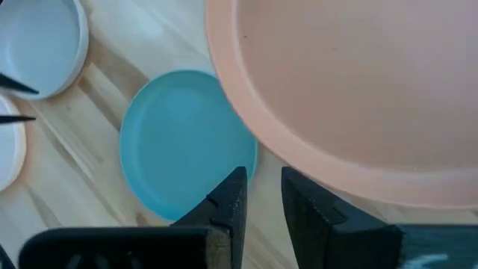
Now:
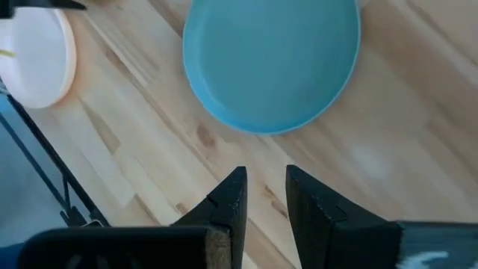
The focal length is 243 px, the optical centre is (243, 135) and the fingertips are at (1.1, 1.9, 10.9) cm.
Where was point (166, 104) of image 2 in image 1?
[107, 193]
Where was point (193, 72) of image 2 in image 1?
[129, 163]
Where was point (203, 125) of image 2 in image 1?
[142, 215]
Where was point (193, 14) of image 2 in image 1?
[131, 112]
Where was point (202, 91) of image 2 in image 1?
[138, 184]
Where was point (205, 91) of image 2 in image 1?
[140, 184]
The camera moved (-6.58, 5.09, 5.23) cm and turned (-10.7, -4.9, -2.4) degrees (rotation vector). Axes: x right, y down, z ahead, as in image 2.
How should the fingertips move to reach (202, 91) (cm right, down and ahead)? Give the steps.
Same point in image 1: (138, 184)
Lens distortion: small
Without the rotation = (138, 184) rotated by (10.7, 4.9, 2.4) degrees = (163, 133)
Shift in y = 133 - 91 = 42 px
Pixels from centre = 133 - 135 = -2 px
Depth = (focal length × move down - pixels from centre × move ahead) / shift = (243 × 5.09 - (-2) × 5.23) / 42 = (1236.87 - (-10.46)) / 42 = 1247.33 / 42 = 29.7 cm
Right of the camera = (x - centre x) × depth / focal length = (202 - 243) × 29.7 / 243 = -5.0 cm
Down from the camera = (y - centre y) × depth / focal length = (91 - 135) × 29.7 / 243 = -5.4 cm
From the fingertips = (right, down, depth) - fingertips = (-5.0, -5.4, 29.7) - (1.1, 1.9, 10.9) = (-6.1, -7.3, 18.8) cm
Between the fingers? no
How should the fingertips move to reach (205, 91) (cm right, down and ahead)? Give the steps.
Same point in image 1: (140, 184)
Lens distortion: small
Without the rotation = (140, 184) rotated by (10.7, 4.9, 2.4) degrees = (164, 133)
Shift in y = 133 - 91 = 42 px
Pixels from centre = 133 - 135 = -2 px
Depth = (focal length × move down - pixels from centre × move ahead) / shift = (243 × 5.09 - (-2) × 5.23) / 42 = (1236.87 - (-10.46)) / 42 = 1247.33 / 42 = 29.7 cm
Right of the camera = (x - centre x) × depth / focal length = (205 - 243) × 29.7 / 243 = -4.6 cm
Down from the camera = (y - centre y) × depth / focal length = (91 - 135) × 29.7 / 243 = -5.4 cm
From the fingertips = (right, down, depth) - fingertips = (-4.6, -5.4, 29.7) - (1.1, 1.9, 10.9) = (-5.7, -7.3, 18.8) cm
Between the fingers? no
